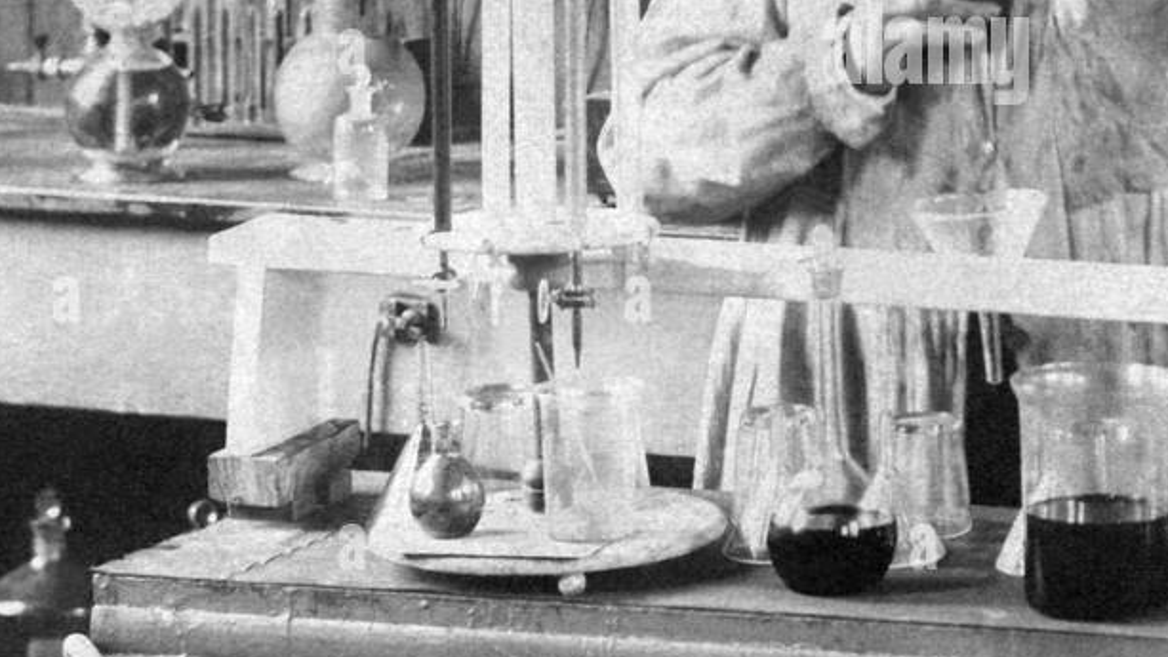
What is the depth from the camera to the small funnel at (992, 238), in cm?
316.6
